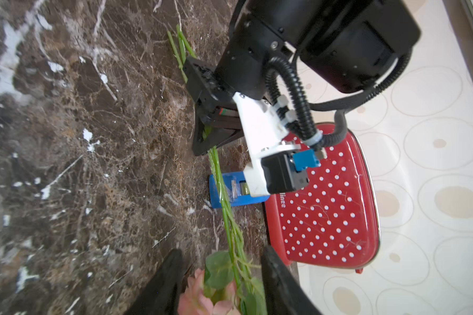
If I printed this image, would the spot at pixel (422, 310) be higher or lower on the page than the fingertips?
lower
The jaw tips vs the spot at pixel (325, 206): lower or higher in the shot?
lower
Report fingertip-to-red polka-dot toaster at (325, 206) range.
about 28.8 cm
